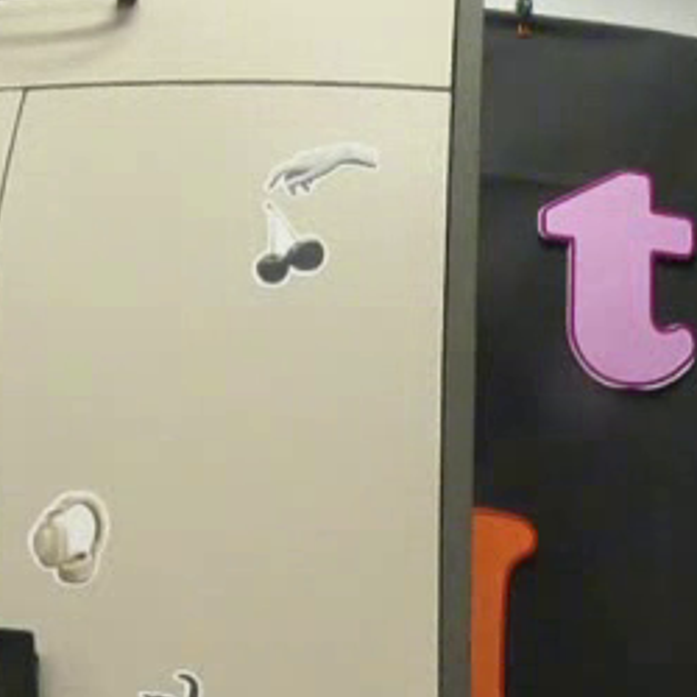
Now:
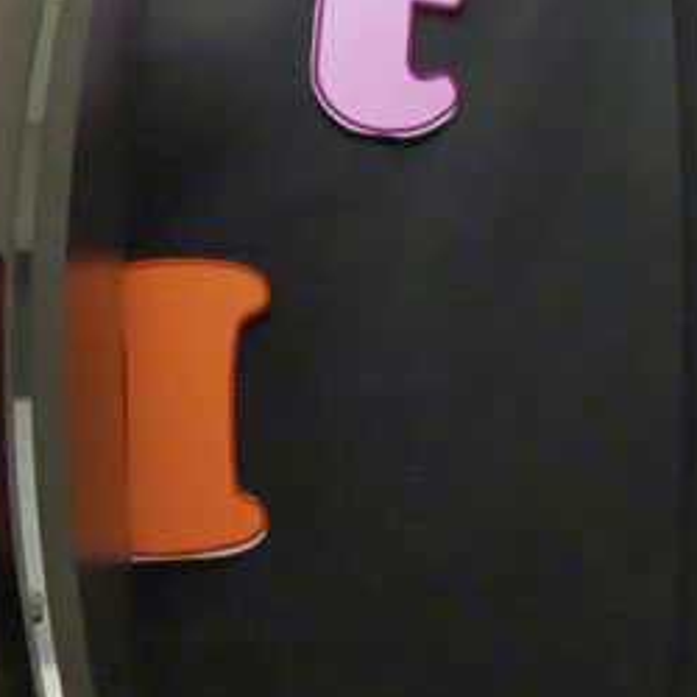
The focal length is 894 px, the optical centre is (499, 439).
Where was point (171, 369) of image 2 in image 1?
hidden
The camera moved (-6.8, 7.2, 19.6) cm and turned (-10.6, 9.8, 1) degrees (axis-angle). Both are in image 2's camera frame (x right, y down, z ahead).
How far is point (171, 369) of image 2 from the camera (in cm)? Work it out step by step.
Same point in image 1: hidden, so can't triangulate
Depth by eye ≈ 81.1 cm
